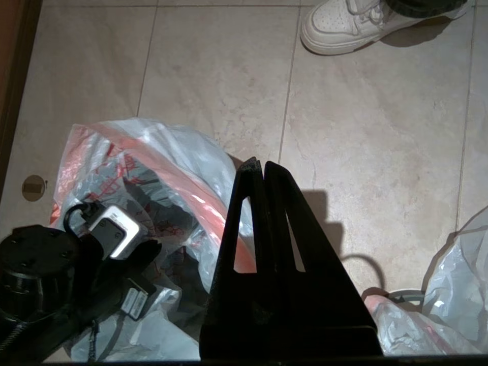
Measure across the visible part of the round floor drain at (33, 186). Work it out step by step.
Actual size ≈ 5.9 cm
Opposite edges: (28, 200), (38, 176)
Size in pixels = √((38 − 28)² + (200 − 176)²) = 26 px
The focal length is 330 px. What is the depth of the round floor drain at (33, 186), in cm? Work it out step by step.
Depth = focal length × actual size / size in pixels = 330 × 5.9 / 26 = 74.9 cm
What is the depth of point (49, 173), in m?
0.717
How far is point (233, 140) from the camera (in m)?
0.624
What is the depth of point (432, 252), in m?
0.535
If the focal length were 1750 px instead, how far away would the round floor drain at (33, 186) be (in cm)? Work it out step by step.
Depth = focal length × actual size / size in pixels = 1750 × 5.9 / 26 = 397.1 cm
